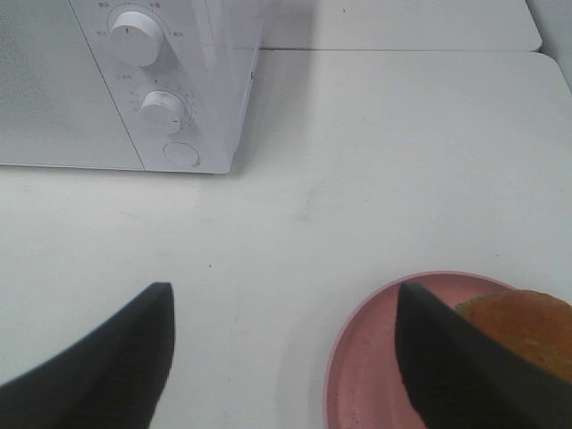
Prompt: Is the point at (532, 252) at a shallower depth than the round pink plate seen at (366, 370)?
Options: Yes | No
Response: No

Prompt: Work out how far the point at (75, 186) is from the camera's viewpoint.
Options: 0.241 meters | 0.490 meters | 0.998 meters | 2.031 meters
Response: 0.490 meters

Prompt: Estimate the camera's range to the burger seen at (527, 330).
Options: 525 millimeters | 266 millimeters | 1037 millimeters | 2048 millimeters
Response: 266 millimeters

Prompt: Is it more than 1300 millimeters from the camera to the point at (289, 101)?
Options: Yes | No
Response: No

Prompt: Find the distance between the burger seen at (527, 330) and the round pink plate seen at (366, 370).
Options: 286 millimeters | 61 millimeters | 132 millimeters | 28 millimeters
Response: 132 millimeters

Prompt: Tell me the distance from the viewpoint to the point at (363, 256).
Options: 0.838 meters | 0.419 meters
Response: 0.419 meters

